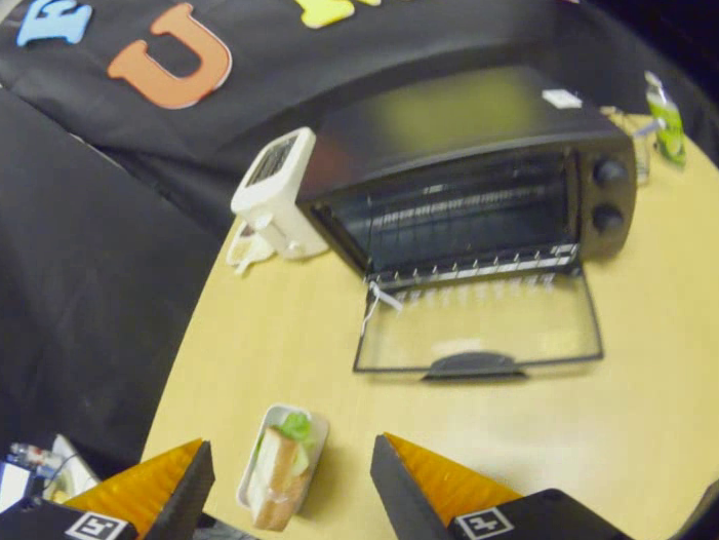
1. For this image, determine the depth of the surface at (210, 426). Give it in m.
0.441
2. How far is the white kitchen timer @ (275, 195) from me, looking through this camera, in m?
0.453
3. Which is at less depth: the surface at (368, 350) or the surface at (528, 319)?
surface at (528, 319)
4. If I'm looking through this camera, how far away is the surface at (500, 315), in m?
0.365
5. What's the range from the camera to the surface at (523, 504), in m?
0.063
